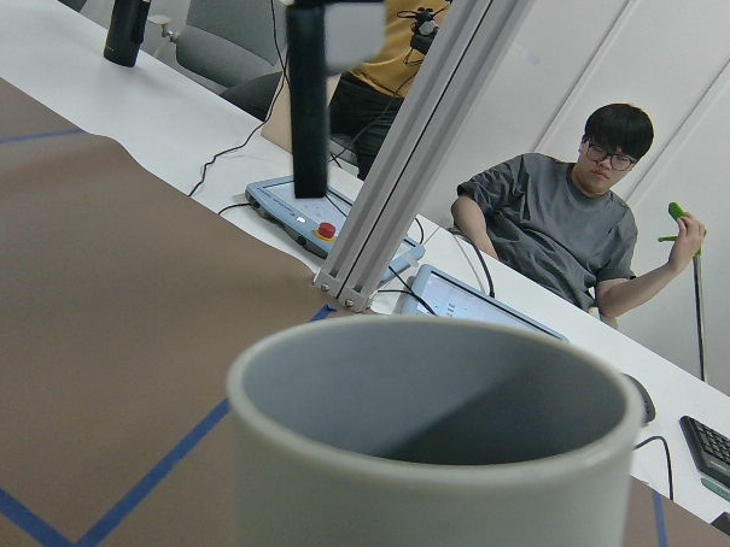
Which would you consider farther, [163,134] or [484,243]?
[484,243]

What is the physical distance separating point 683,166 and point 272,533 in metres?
2.483

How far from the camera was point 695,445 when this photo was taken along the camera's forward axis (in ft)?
3.048

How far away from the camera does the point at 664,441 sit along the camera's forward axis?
0.905 metres

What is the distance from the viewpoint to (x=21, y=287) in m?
0.446

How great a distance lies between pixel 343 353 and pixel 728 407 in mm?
1285

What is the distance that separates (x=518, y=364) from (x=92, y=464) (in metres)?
0.310

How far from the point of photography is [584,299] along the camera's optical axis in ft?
5.528

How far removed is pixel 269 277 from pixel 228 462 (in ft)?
0.837

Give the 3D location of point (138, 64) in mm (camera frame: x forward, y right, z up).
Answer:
(1330, -541, 500)

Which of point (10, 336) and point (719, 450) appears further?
point (719, 450)

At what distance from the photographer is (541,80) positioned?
2.256m

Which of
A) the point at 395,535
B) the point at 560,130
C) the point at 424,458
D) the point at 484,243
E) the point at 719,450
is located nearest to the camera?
the point at 395,535

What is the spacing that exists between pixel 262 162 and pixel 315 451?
1120 millimetres

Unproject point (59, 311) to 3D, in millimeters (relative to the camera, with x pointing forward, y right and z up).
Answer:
(442, -243, -30)

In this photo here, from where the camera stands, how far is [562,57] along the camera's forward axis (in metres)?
2.201

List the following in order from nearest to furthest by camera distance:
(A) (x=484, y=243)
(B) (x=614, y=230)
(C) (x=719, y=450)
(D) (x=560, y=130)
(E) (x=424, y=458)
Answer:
1. (E) (x=424, y=458)
2. (C) (x=719, y=450)
3. (A) (x=484, y=243)
4. (B) (x=614, y=230)
5. (D) (x=560, y=130)

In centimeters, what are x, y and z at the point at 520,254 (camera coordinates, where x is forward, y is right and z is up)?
(162.9, 45.3, 5.5)

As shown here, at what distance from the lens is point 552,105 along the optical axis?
2.277m

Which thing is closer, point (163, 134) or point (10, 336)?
point (10, 336)

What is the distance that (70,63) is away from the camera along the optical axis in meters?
1.158

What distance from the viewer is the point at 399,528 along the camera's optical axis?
0.092 m

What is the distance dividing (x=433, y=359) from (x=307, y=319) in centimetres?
43.3
